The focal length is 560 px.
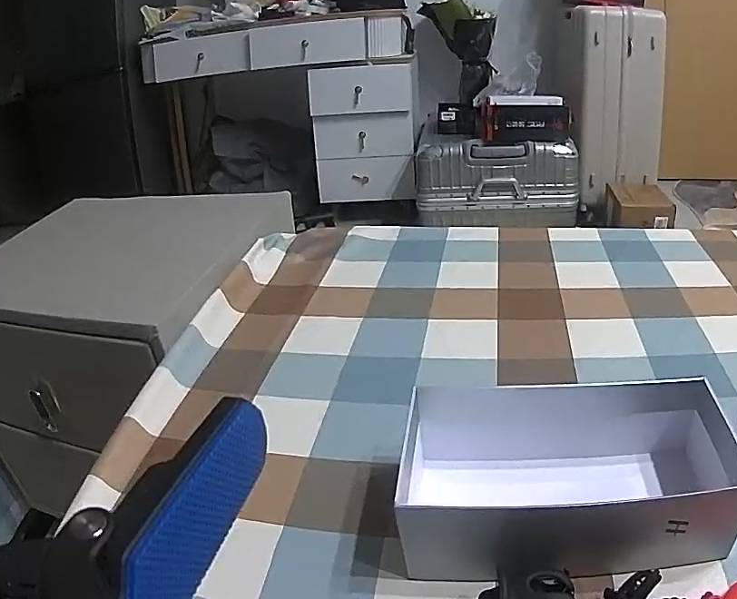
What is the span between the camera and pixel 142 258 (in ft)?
1.966

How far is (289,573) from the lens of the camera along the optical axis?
291mm

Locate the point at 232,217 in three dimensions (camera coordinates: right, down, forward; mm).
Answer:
(-174, -99, 690)

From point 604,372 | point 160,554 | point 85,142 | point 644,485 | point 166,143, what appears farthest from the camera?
point 166,143

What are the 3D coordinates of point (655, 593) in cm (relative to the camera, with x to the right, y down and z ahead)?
(14.0, 16.1, 23.8)

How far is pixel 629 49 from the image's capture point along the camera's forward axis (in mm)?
1459

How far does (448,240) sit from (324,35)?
4.010 ft

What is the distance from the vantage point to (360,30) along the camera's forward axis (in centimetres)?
159.8

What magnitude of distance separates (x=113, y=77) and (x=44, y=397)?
157.4 cm

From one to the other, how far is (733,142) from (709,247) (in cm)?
193.2

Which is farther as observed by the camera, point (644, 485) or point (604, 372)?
point (604, 372)

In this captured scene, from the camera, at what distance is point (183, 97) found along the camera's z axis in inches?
80.86

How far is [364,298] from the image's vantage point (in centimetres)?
57.3

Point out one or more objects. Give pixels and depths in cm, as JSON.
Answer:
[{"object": "grey box", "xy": [565, 480], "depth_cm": 32.3}]

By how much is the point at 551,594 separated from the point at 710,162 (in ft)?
7.946

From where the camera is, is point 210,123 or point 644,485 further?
point 210,123

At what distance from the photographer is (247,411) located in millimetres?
111

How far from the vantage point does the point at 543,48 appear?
6.418ft
